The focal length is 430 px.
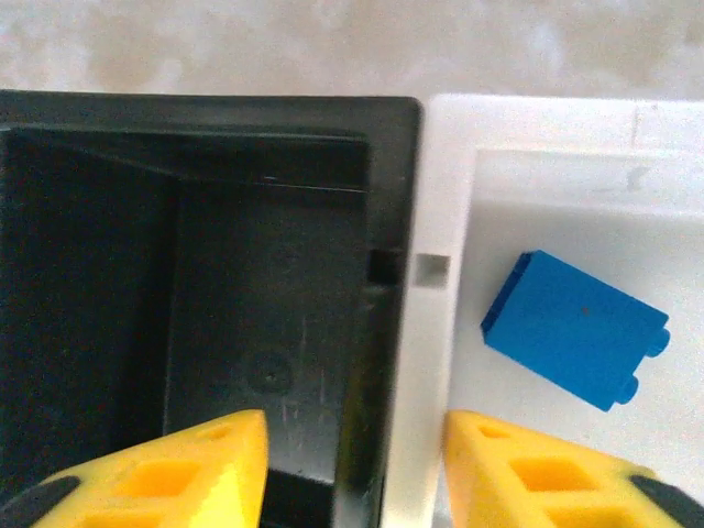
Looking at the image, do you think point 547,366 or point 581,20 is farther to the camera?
point 581,20

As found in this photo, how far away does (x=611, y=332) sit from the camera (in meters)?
0.118

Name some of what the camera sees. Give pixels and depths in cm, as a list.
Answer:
- black bin [220,110]: 10.1 cm

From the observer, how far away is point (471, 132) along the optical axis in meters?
0.090

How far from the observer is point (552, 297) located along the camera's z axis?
12.2 centimetres

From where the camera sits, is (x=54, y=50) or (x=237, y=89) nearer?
(x=237, y=89)

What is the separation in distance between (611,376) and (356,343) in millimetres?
76

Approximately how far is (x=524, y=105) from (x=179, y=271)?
0.504ft

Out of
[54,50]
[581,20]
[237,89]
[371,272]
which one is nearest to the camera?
[371,272]

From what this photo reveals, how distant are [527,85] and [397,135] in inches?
3.59

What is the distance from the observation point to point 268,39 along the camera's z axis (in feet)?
0.582

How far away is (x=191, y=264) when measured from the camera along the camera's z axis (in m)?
0.187

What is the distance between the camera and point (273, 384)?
0.588 ft

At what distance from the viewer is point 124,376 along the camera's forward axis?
0.177 metres

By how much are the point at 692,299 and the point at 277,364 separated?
0.494ft

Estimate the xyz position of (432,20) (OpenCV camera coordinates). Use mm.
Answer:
(30, -93, 160)

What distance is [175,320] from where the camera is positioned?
0.190m

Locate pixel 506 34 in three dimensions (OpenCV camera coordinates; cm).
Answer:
(5.5, -8.4, 15.4)
